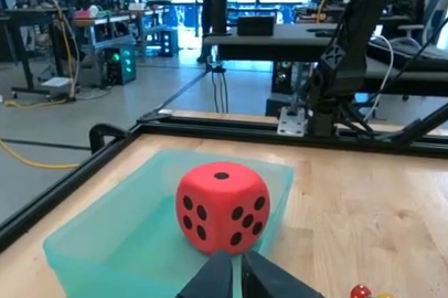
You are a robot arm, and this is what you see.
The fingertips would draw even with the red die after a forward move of 255 mm.
